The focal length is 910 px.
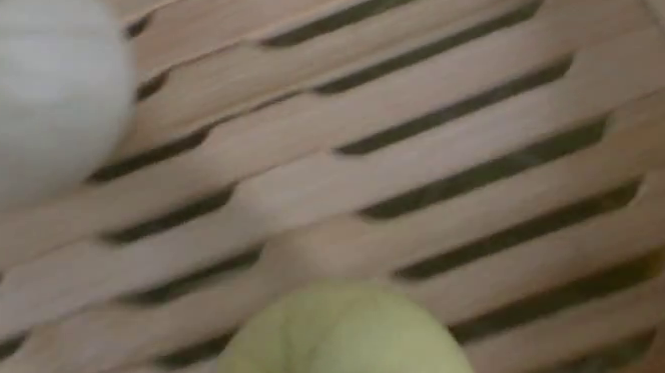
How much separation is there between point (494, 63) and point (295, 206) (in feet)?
0.17

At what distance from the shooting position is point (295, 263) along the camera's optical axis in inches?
7.22

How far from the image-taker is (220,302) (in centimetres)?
18.2

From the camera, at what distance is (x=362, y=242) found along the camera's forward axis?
0.605 ft

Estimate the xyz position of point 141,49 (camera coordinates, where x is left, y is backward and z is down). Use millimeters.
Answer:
(41, -194, -29)

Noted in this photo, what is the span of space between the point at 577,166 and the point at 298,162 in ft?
0.18

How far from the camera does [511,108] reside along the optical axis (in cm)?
19.1

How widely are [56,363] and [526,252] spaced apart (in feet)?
0.32

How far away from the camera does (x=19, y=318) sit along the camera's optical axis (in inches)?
7.13

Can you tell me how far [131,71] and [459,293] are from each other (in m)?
0.08

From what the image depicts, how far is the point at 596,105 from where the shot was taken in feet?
0.63

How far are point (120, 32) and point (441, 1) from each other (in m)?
0.07

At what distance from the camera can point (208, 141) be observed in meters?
0.19

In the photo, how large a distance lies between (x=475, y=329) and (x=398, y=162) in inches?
1.47

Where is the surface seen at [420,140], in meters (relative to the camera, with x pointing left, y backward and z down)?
(-0.018, -0.190, -0.009)

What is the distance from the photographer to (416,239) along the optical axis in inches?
7.27

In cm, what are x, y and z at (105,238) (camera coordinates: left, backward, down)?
(4.7, -18.6, 1.1)

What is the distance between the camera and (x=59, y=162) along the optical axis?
0.18m
